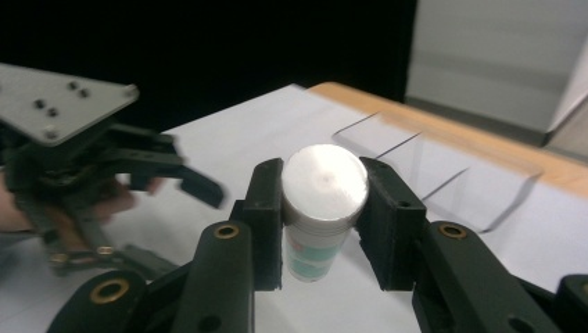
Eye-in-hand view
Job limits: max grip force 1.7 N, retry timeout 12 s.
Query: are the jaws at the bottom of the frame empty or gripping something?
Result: gripping something
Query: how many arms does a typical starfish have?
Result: five
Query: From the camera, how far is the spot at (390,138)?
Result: The camera is separated from the spot at (390,138) by 265 mm.
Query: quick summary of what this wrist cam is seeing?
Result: Black gripper jaws hold a small item with a round white top over a white surface, with another gripper at the left and a thin wire frame behind.
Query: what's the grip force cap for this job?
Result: 1.7 N
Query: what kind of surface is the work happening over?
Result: white tabletop with a wood-coloured edge
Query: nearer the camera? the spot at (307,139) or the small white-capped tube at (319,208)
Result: Of the spot at (307,139) and the small white-capped tube at (319,208), the shallower in depth is the small white-capped tube at (319,208).
